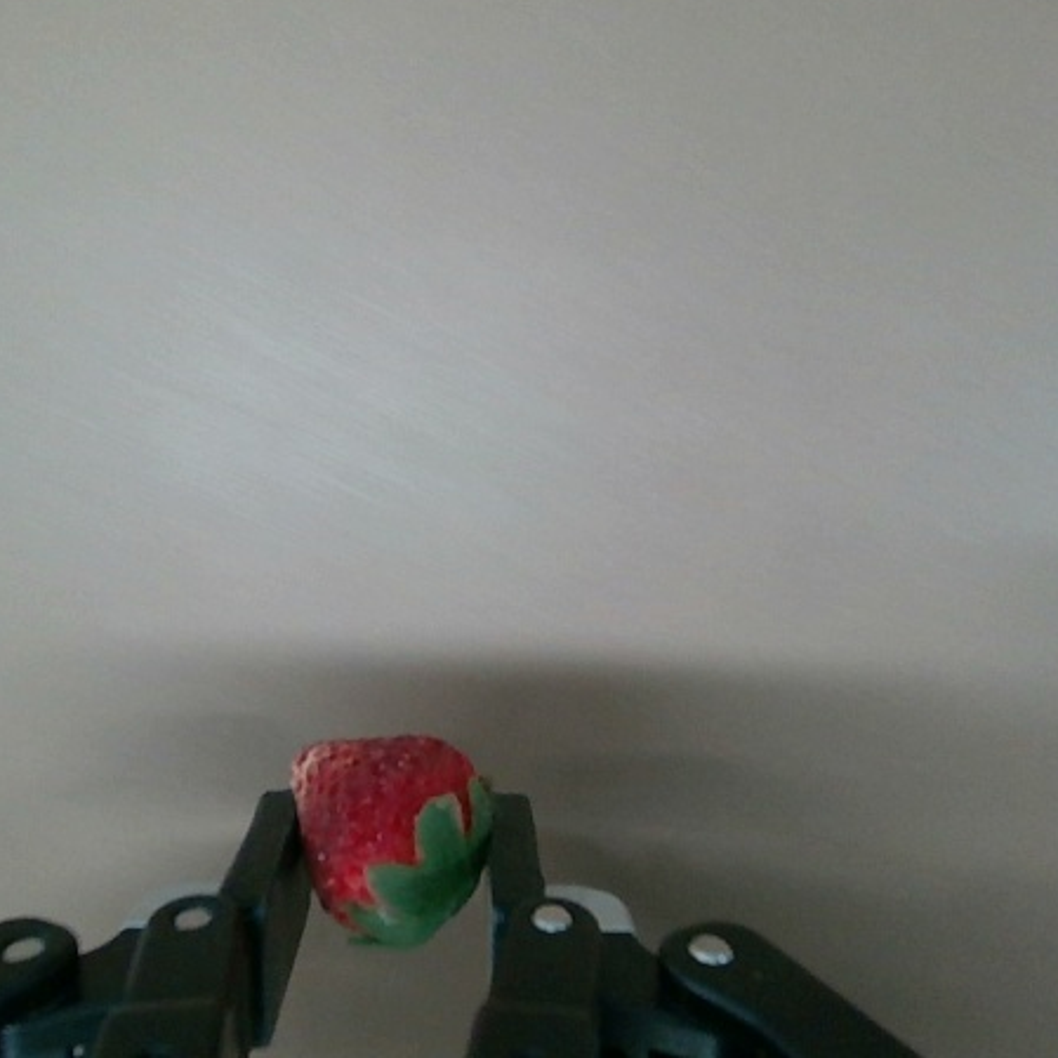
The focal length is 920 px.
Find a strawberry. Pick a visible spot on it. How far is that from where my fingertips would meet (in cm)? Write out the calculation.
Where the fingertips would meet: pixel (393, 848), depth ≈ 16.4 cm
Strawberry: pixel (392, 809), depth ≈ 13.5 cm
Ahead = object depth - fingertip depth = 13.5 - 16.4 = -2.9 cm
Right of the fingertips ≈ 0.2 cm
Down from the fingertips ≈ -1.7 cm
Straight-line distance = √(ahead² + right² + down²) = √((-2.9)² + 0.2² + (-1.7)²) = 3.4 cm
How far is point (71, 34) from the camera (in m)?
0.198
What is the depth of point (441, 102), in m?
0.195
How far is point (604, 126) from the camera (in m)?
0.194
